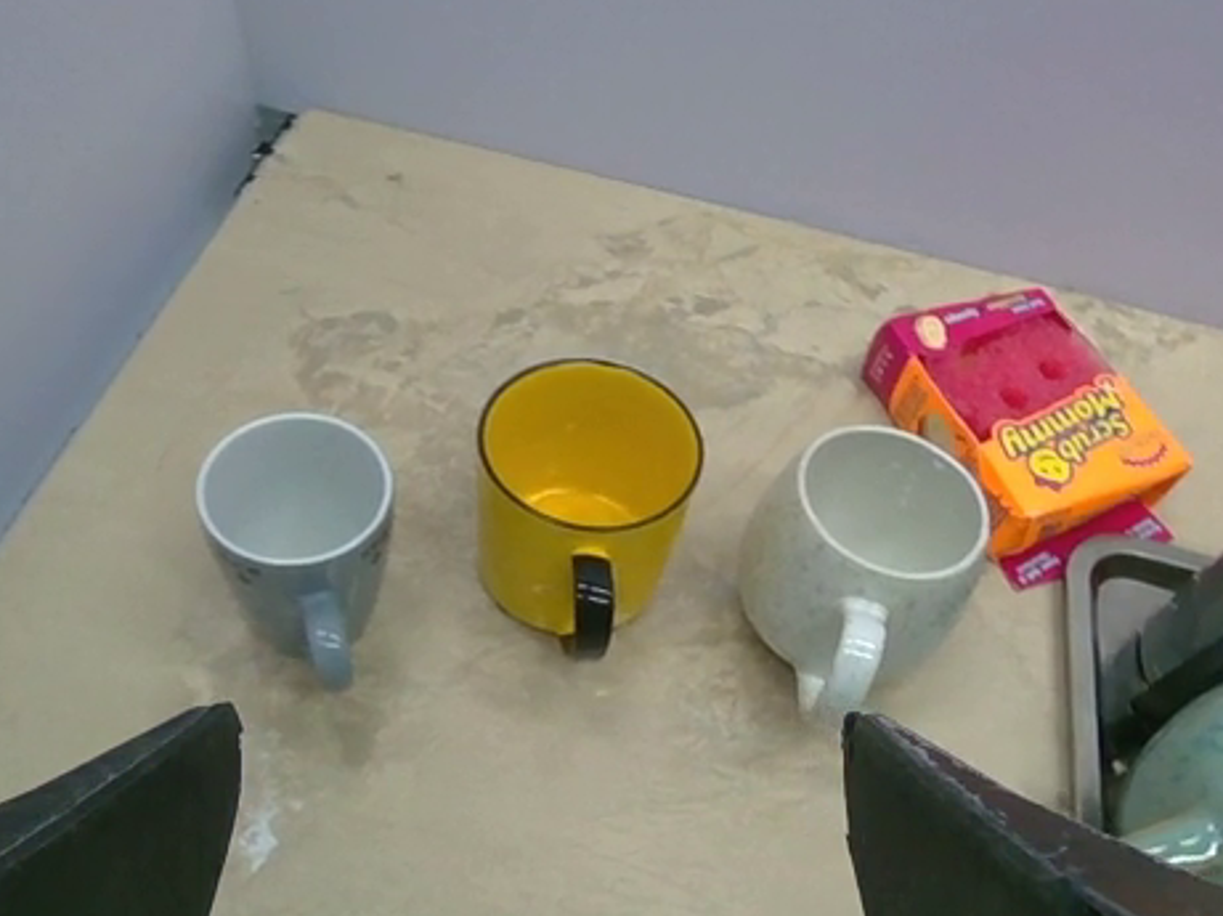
1. If the glazed yellow mug is towed to the right on screen, is it being pulled toward the handle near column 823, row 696?
yes
2. If something were placed exactly halfway between the glazed yellow mug and the handle, would it appear to the right of the glazed yellow mug?
yes
